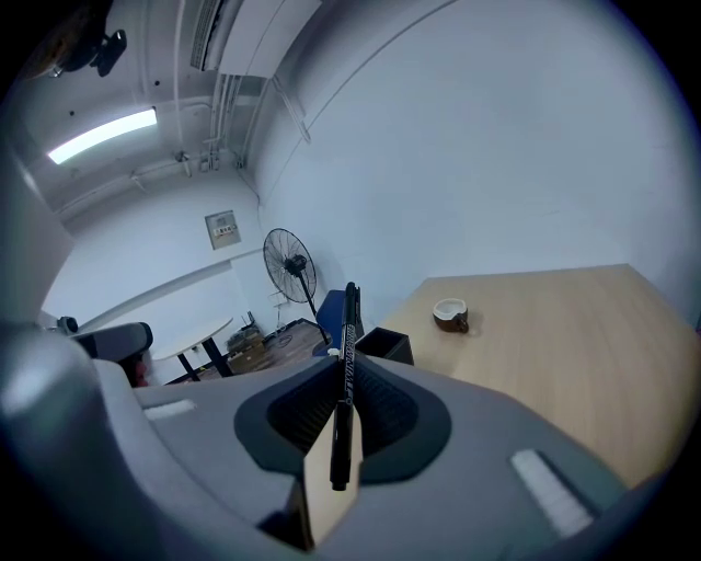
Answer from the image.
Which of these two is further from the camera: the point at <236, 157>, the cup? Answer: the point at <236, 157>
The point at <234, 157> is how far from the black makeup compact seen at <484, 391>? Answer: black makeup compact not visible
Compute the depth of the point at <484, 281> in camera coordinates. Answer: 2.1 feet
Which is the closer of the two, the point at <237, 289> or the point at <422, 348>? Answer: the point at <422, 348>
